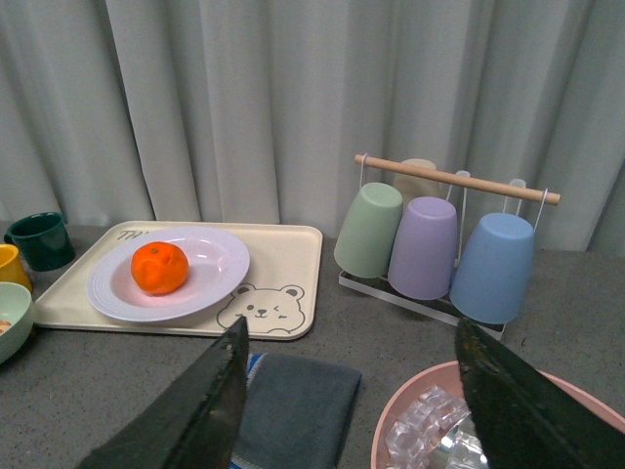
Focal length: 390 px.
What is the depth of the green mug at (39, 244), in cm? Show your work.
Actual span ≈ 9.5 cm
Opposite edges: (30, 215), (47, 270)
Span in pixels = √((47 - 30)² + (270 - 215)²) = 58 px
Depth = focal length · actual span / span in pixels = 390 · 9.5 / 58 = 63.9 cm
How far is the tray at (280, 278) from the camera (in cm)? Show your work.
Actual span ≈ 38.7 cm
Opposite edges: (66, 272), (317, 284)
Span in pixels = √((317 - 66)² + (284 - 272)²) = 251 px
Depth = focal length · actual span / span in pixels = 390 · 38.7 / 251 = 60.1 cm
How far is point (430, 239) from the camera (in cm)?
42.5
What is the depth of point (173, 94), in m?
0.591
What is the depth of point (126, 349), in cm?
47.3
